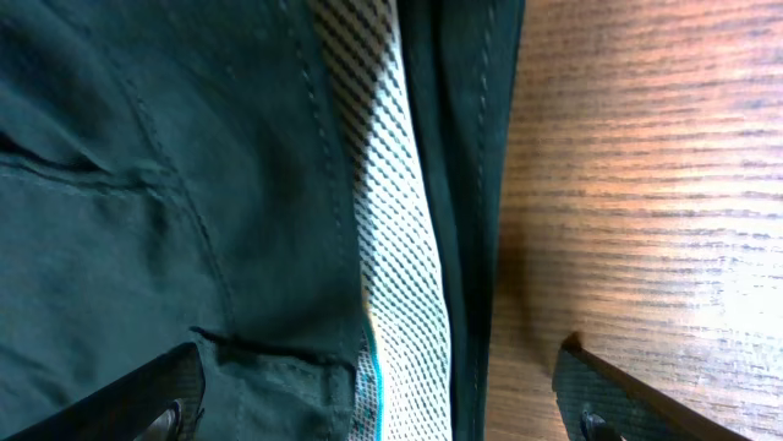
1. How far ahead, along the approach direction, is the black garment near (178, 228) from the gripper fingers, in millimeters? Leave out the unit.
25
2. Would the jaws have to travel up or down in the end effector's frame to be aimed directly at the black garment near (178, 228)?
up
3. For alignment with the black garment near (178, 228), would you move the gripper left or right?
left
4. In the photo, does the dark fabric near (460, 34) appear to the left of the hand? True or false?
False.
